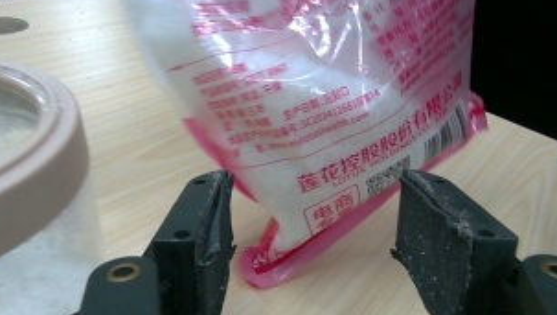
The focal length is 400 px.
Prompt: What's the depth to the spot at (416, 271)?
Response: Somewhere near 3.7 in.

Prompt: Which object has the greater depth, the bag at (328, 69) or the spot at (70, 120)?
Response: It's the bag at (328, 69).

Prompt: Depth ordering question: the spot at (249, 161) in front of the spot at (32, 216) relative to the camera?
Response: No.

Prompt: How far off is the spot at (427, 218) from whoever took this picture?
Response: I'd estimate 3.5 in.

